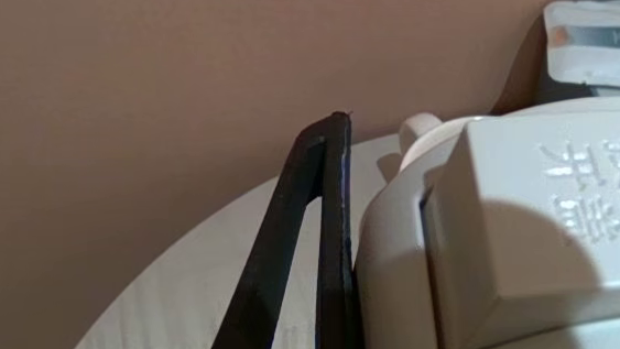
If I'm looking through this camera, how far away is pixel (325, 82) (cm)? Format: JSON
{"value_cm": 47.5}
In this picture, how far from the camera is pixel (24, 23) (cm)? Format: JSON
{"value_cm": 39.1}
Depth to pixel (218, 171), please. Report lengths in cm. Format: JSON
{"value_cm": 52.1}
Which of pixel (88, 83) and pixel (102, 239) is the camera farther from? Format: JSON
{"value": "pixel (102, 239)"}
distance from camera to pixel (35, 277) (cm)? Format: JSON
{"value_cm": 58.3}
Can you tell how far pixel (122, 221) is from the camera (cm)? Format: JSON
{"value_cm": 54.6}
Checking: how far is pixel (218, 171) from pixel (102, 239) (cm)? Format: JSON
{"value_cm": 11.3}
